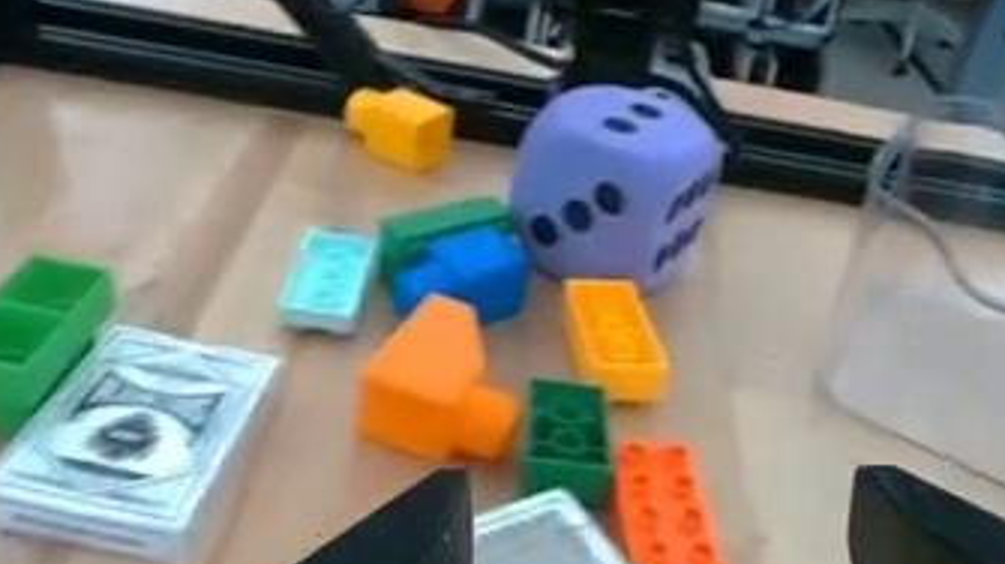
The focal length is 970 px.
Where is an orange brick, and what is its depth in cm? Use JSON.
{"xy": [664, 523], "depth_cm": 33.8}
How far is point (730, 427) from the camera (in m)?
0.420
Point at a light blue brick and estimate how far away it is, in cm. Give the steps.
Location: (325, 292)
Endpoints: (293, 271), (365, 291)
Span in pixels = sqrt((365 - 293)**2 + (291 - 271)**2) = 75 px
Physical span ~ 3.5 cm
Distance from the camera = focal length * physical span / span in pixels = 970 * 3.5 / 75 = 45.3 cm
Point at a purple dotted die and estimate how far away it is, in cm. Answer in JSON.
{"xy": [616, 157], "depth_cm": 44.2}
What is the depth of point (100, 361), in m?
0.353
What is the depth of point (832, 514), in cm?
38.7
